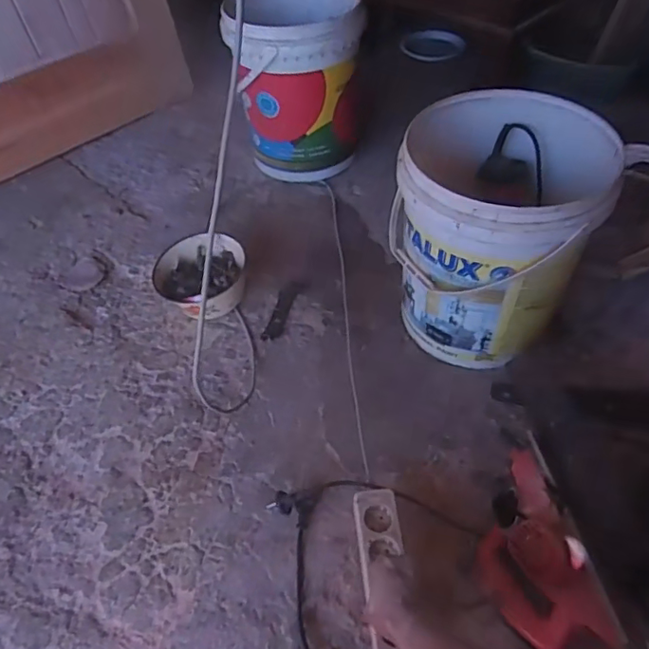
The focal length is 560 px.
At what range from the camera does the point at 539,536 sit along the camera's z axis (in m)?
0.640

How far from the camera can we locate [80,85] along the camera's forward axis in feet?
4.886

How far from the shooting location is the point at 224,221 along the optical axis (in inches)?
52.42

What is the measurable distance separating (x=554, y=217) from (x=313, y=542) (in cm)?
55.3

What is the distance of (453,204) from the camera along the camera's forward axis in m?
0.735

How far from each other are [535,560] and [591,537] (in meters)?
0.177

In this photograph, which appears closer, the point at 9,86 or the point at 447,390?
the point at 447,390

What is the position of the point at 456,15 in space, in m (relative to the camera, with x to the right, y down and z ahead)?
(0.393, -0.917, 1.663)

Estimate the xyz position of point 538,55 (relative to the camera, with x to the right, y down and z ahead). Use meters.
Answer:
(0.533, -0.670, 1.395)

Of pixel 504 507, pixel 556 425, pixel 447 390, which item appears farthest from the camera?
pixel 447 390

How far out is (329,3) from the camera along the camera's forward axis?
4.129ft

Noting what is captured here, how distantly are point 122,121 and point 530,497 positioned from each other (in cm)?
143.6

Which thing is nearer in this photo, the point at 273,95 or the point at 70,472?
the point at 70,472

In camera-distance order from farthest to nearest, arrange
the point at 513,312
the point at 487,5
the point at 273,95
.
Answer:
1. the point at 487,5
2. the point at 273,95
3. the point at 513,312

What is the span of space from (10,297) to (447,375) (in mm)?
904

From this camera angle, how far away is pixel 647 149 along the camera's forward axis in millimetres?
1308

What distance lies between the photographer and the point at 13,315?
114.0 cm

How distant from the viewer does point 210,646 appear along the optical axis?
741mm

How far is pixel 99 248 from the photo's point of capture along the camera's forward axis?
1.270m

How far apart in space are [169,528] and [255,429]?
20.1cm

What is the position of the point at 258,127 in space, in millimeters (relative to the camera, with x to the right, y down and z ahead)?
(-151, -450, 1279)

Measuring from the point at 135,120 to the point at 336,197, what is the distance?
683mm

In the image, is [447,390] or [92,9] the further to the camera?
[92,9]
